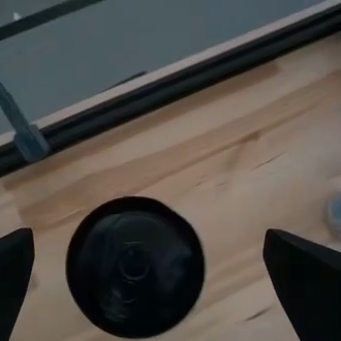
<question>my fingertips and the dark-topped can at pixel <133, 265>, less than 3.1 cm apart?
(1) Yes
(2) No</question>
<answer>(1) Yes</answer>
